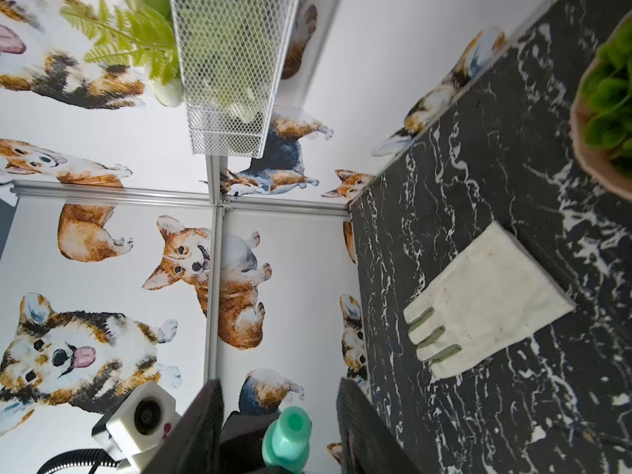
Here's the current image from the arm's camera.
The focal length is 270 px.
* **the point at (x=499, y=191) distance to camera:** 0.415 metres.
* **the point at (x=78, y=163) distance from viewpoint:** 0.569 metres.
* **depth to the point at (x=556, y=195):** 0.351 metres.
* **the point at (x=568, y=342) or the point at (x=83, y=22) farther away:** The point at (x=568, y=342).
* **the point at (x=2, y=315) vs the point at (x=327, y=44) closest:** The point at (x=327, y=44).
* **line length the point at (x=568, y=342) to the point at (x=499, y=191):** 0.189 metres.
